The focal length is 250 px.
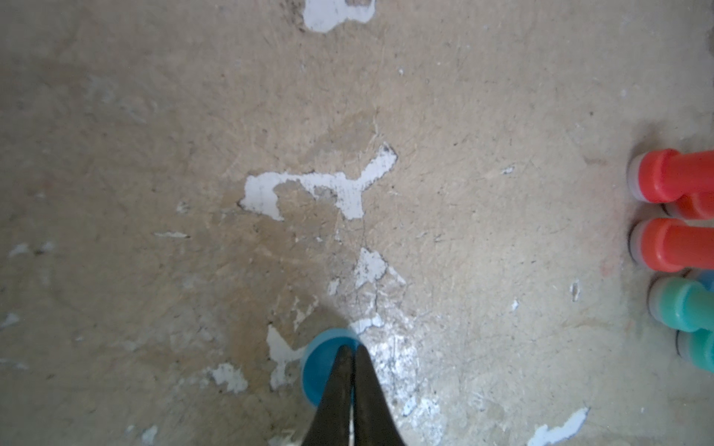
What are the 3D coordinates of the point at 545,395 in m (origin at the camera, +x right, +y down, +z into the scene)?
(0.096, 0.083, 0.125)

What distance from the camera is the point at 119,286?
8.2 cm

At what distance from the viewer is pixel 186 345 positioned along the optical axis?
0.09m

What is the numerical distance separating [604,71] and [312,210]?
0.17 meters

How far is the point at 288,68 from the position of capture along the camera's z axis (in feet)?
0.31

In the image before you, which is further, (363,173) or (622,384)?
(622,384)

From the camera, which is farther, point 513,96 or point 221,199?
point 513,96

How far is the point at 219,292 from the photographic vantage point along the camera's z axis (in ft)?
0.29

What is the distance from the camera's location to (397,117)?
0.342 ft

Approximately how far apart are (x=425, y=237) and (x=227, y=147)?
3.32 inches

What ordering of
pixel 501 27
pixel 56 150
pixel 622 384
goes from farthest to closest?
pixel 622 384 → pixel 501 27 → pixel 56 150

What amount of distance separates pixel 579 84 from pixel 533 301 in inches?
4.17

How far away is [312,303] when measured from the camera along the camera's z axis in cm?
9.7

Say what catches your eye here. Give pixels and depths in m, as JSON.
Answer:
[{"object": "blue cap", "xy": [314, 373], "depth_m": 0.089}]

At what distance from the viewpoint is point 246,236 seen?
0.09 m

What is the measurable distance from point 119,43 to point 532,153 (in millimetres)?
169

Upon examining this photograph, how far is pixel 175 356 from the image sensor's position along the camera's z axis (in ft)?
0.28

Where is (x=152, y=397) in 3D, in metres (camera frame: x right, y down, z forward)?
(-0.068, 0.057, 0.085)
